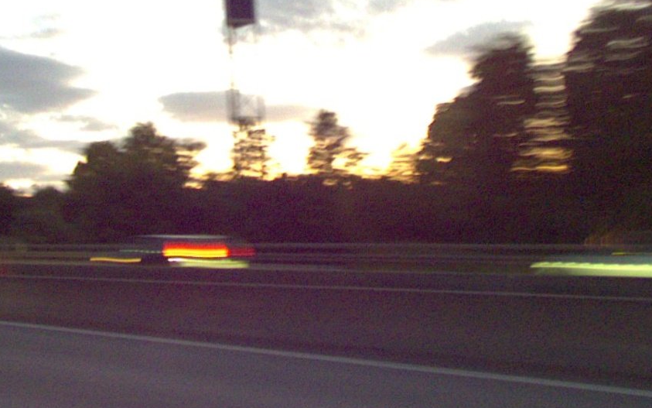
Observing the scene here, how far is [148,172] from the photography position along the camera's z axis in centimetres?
5505

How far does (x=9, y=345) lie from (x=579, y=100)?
1085 inches

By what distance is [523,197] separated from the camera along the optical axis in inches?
1411

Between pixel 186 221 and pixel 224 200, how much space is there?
15.6 feet

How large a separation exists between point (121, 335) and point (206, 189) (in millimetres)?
49993

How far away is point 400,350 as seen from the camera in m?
9.86

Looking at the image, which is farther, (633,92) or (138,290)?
(633,92)

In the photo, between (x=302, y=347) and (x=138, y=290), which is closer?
(x=302, y=347)

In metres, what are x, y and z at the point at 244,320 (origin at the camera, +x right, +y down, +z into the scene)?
(-1.23, 1.70, 11.42)

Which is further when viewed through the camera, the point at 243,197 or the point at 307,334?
the point at 243,197

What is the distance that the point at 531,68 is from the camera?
1402 inches

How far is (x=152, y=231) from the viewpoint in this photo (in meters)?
54.3

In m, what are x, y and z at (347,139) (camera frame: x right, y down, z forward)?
(1.88, -6.01, 75.97)

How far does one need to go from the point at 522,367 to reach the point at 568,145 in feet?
92.1

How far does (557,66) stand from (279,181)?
96.0ft

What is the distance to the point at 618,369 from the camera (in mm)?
8497

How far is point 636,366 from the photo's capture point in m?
8.41

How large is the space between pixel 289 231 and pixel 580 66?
3074 cm

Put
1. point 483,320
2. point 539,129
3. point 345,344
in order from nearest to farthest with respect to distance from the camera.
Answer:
point 483,320, point 345,344, point 539,129

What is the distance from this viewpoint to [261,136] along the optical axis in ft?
231

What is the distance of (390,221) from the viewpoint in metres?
39.6

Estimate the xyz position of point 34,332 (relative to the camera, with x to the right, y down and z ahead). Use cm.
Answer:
(-502, 215, 1272)

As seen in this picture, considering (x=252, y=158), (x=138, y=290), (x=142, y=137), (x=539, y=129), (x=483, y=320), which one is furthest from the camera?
(x=142, y=137)
